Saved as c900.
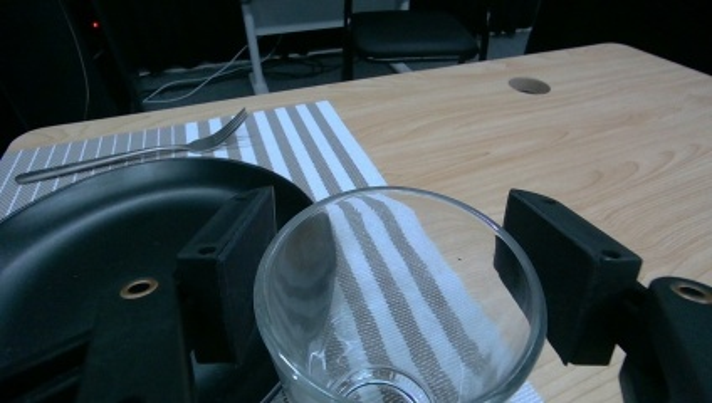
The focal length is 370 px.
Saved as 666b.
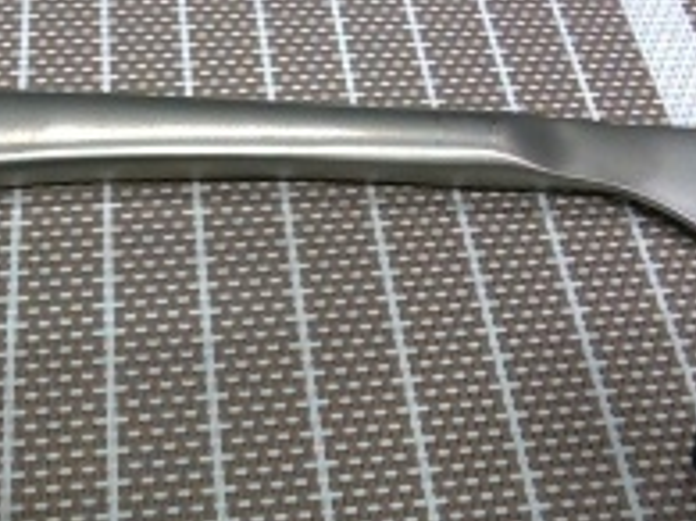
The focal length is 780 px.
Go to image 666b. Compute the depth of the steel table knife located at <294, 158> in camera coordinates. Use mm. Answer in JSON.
{"value_mm": 111}

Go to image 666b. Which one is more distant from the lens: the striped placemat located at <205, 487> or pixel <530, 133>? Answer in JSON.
{"value": "pixel <530, 133>"}

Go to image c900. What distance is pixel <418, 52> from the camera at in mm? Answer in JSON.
{"value_mm": 1000}

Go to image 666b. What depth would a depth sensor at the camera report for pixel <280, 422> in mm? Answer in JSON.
{"value_mm": 97}

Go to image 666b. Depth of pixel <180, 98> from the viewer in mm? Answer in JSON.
{"value_mm": 111}

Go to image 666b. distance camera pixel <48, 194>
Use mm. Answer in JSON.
{"value_mm": 107}

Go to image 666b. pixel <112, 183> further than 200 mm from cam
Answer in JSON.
{"value": false}

